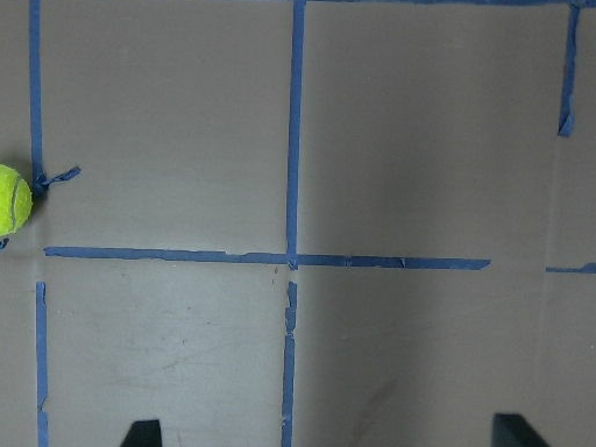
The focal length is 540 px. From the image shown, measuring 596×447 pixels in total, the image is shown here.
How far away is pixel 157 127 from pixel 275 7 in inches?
5.97

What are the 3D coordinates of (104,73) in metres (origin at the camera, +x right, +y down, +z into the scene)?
(-0.177, -0.137, 0.491)

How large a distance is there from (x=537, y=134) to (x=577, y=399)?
0.257 m

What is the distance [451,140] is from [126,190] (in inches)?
11.96

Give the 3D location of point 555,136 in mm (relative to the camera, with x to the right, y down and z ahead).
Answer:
(234, -79, 497)

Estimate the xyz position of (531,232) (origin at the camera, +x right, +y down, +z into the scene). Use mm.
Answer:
(216, 8, 505)

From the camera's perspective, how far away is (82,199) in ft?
1.645

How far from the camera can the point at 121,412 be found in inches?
20.50

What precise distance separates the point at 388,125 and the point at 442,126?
5.0 cm

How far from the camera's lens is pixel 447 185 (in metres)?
0.501

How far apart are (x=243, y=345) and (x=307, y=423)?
0.100 metres

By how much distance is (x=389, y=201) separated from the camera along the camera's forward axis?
1.649 ft

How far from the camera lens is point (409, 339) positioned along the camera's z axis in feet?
1.688

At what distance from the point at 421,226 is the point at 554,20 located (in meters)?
0.216

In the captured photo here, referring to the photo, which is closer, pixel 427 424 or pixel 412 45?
pixel 412 45

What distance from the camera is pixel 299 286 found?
51.0 cm

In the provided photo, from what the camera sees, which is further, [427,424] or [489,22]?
[427,424]

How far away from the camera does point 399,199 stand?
0.502 m

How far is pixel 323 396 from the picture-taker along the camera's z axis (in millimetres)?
520

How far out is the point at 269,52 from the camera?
49.0cm
